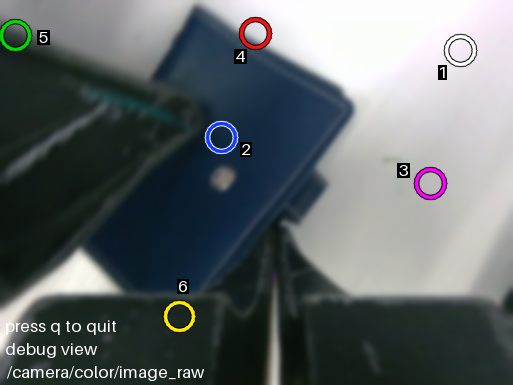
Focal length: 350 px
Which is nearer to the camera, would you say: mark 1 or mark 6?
mark 6
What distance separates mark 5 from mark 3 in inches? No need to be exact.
6
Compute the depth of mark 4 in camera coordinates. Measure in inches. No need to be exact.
6
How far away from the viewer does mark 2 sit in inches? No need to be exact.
5
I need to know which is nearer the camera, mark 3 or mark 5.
mark 5
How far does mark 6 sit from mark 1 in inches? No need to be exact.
7
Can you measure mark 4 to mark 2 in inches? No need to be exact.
2
